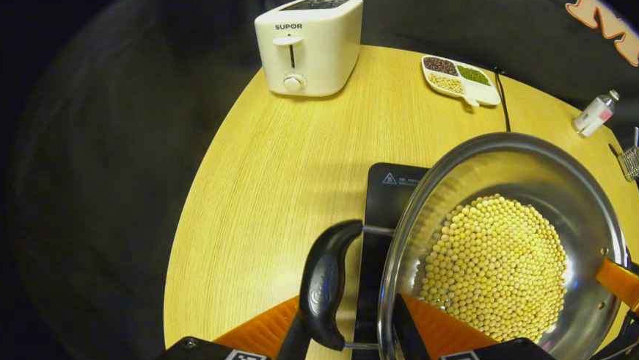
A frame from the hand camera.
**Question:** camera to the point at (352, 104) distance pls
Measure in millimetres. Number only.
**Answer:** 345

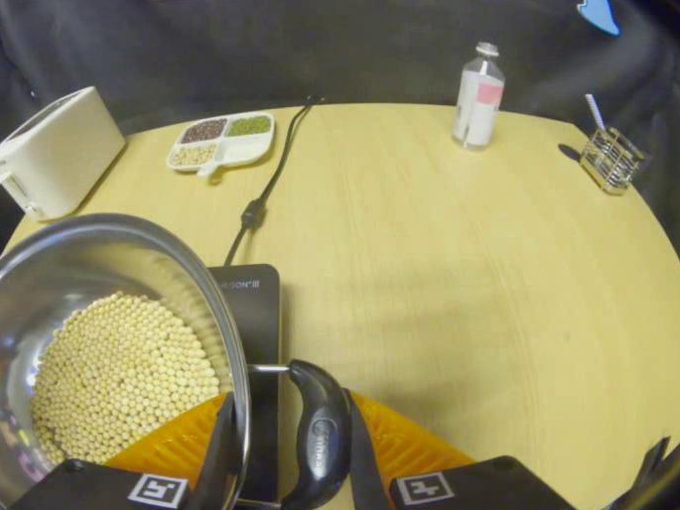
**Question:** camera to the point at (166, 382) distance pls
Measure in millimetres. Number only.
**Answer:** 171

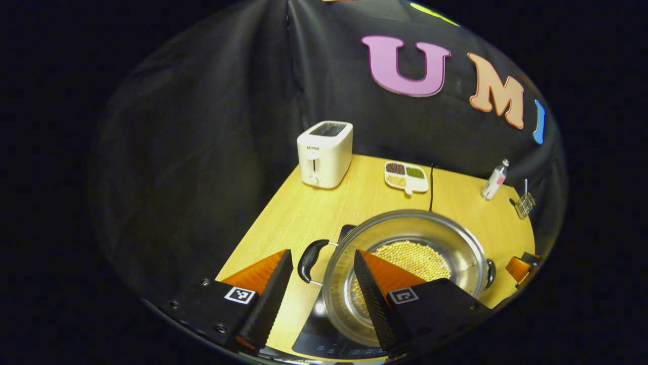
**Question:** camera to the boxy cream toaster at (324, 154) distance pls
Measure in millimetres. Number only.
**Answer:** 400

